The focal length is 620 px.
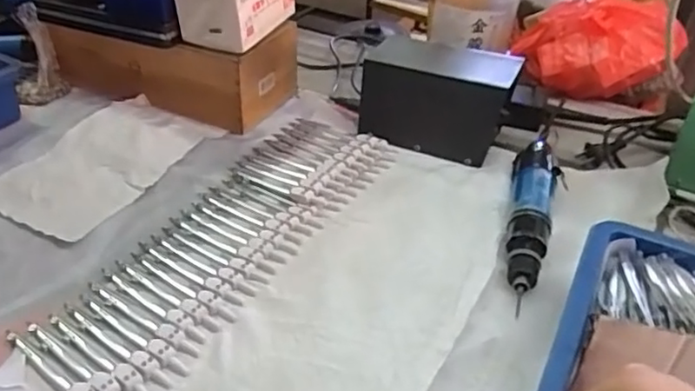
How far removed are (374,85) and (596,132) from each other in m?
0.269

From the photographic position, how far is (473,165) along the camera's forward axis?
2.342 feet

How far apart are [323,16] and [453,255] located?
232.1 cm

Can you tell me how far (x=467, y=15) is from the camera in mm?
916

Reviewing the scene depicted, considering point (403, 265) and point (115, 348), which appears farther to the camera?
point (403, 265)

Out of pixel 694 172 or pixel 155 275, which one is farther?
pixel 694 172

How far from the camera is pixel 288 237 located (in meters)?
0.596

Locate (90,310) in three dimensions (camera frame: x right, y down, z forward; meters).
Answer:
(-0.218, 0.098, 0.507)

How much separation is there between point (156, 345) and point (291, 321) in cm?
10.8

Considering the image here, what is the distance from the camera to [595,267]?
19.29 inches

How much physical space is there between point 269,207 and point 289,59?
0.852 feet

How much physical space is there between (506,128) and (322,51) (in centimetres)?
33.8

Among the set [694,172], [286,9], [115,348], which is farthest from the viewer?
[286,9]

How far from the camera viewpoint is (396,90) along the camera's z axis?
2.322 feet

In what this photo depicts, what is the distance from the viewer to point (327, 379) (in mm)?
454

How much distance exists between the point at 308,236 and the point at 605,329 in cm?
28.6

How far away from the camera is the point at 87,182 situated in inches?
25.50

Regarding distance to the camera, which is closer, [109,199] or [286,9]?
[109,199]

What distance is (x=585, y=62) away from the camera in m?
0.800

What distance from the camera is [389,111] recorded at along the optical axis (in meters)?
0.720

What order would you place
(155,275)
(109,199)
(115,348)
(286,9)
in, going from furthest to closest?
(286,9), (109,199), (155,275), (115,348)

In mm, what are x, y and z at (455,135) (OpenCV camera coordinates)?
(120, -67, 706)

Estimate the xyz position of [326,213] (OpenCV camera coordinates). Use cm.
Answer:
(-2.3, 1.8, 63.1)
